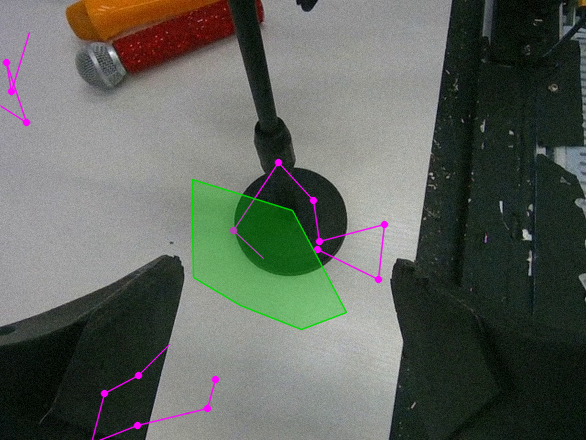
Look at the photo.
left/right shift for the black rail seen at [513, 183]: right by 8.7 in
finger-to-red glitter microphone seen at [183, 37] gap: 15.3 in
